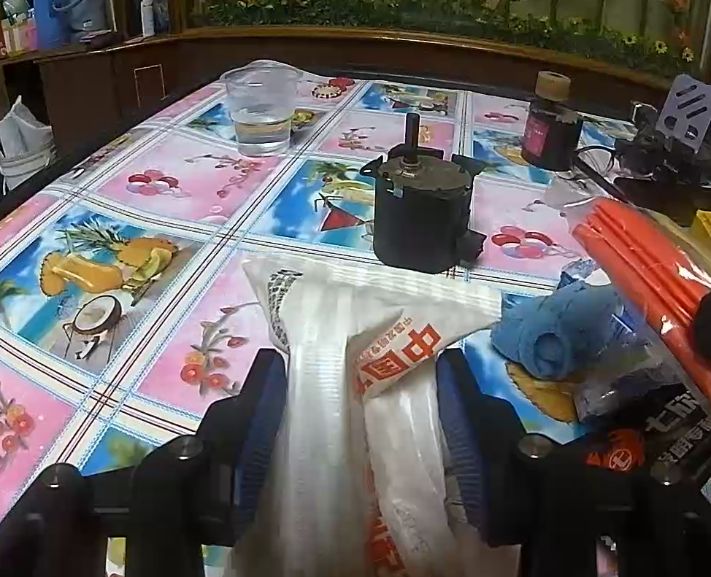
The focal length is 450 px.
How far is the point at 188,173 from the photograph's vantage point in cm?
36.9

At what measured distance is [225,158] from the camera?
39.9cm

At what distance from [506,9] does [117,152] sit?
1211mm

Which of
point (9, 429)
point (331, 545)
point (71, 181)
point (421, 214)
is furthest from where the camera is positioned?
point (71, 181)

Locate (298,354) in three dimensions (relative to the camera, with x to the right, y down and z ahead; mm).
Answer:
(-13, 15, 101)

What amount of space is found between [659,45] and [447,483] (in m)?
1.51

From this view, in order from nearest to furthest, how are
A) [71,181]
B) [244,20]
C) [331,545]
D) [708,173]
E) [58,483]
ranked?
[58,483], [331,545], [71,181], [708,173], [244,20]

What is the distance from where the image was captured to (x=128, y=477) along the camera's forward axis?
74 millimetres

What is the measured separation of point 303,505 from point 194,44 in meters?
1.52

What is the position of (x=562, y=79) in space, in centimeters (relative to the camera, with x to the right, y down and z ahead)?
(20.0, -19.7, 36.3)

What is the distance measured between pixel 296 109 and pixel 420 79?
23.0 centimetres

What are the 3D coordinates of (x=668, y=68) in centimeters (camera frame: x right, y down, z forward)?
(98.3, -65.9, 102.1)

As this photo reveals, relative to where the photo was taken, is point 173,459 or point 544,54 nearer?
point 173,459

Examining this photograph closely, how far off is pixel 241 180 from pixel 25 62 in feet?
5.81

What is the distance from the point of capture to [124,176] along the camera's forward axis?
35.0cm

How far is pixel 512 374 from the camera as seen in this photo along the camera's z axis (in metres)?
0.21

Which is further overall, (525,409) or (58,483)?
(525,409)

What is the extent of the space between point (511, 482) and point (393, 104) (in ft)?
1.77

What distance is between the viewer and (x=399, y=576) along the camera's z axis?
0.325ft

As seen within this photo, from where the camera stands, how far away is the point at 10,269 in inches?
9.69

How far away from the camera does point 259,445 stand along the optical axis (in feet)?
0.30

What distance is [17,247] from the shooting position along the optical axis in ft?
0.86

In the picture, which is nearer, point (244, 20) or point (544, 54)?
point (544, 54)
